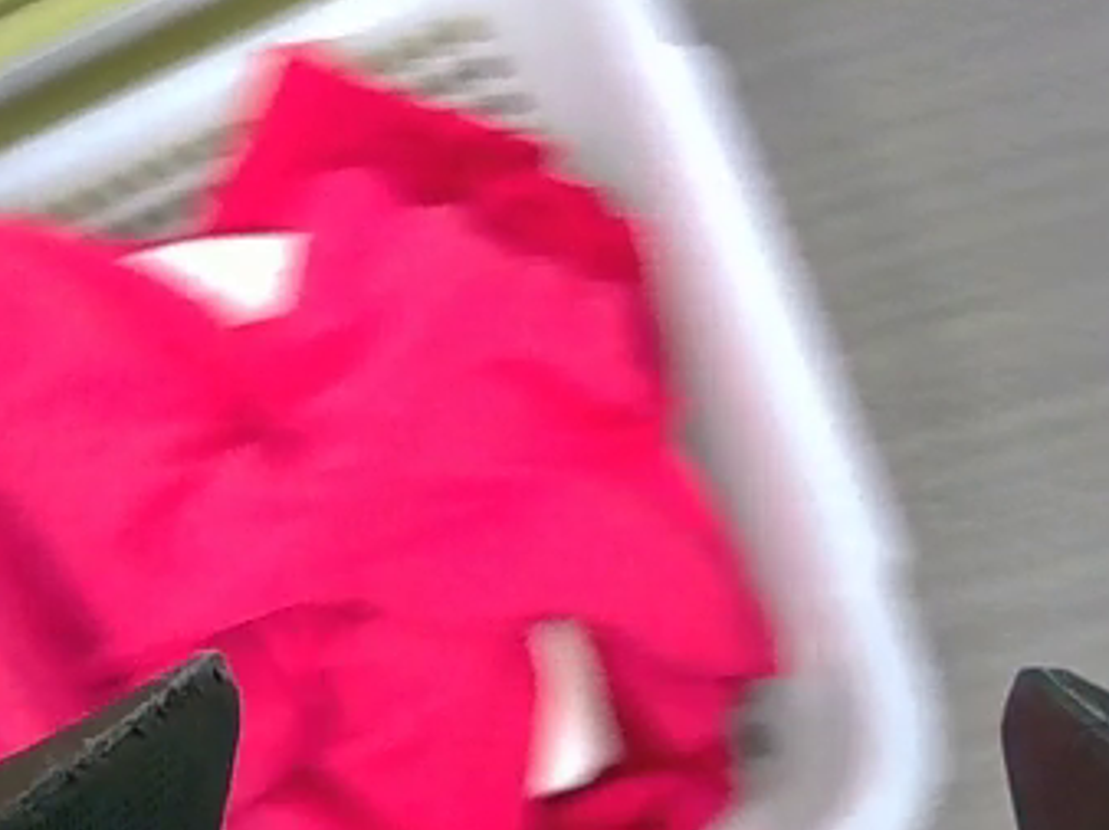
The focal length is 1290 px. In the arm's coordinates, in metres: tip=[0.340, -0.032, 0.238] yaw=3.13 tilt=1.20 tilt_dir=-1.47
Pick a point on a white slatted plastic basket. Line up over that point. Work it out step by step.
White slatted plastic basket: pixel (539, 21)
Going straight down, the gripper lands at: (808, 804)
Offset right in the picture: about -0.066 m
Offset up in the picture: about 0.212 m
Picture right, in the arm's axes = (cos(yaw), sin(yaw)) = (cos(3.13), sin(3.13)) = (-1.000, 0.012)
Picture up, in the arm's axes = (-sin(yaw), cos(yaw)) = (-0.012, -1.000)
Move = offset right * picture right + offset up * picture up = -0.066 * (-1.000, 0.012) + 0.212 * (-0.012, -1.000) = (0.063, -0.213) m
New position = tip + move = (0.340, -0.032) + (0.063, -0.213) = (0.403, -0.245) m
Length of the move = sqrt(0.063^2 + (-0.213)^2) = 0.222 m
Lined up already (within 0.02 m)? 0.222 >= 0.02, so no
